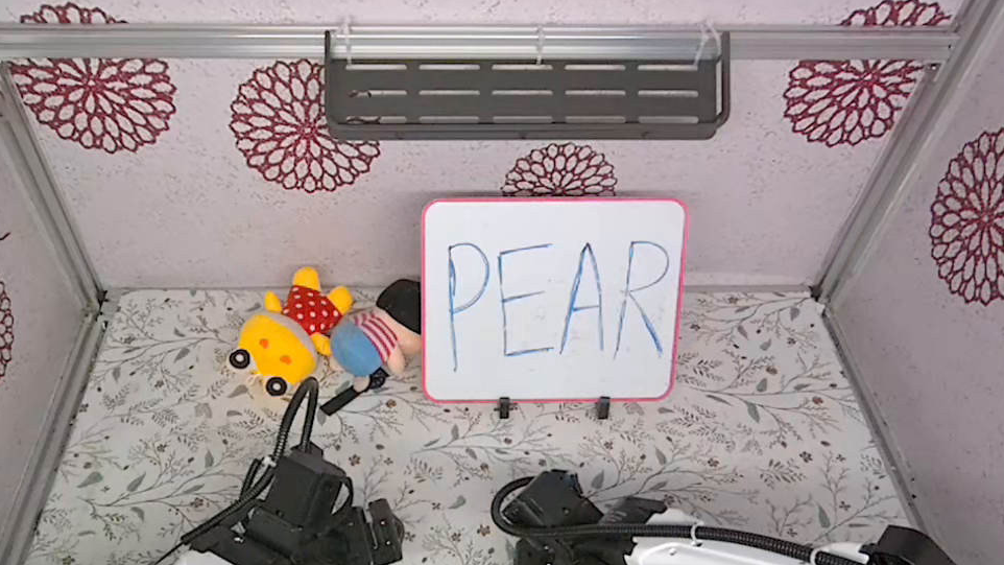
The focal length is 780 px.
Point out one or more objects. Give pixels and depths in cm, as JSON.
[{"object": "yellow plush toy", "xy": [280, 345], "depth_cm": 107.6}, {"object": "pink framed whiteboard", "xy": [523, 299], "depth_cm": 103.4}, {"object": "pink striped plush doll", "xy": [386, 335], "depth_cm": 108.8}]
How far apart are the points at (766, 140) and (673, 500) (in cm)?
51.9
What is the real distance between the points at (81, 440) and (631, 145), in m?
0.867
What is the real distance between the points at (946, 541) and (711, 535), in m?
0.638
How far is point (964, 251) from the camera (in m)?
0.983
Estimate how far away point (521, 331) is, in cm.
104.7
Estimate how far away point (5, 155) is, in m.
1.041
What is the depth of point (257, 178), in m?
1.119
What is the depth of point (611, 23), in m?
0.949
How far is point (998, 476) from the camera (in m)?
0.928
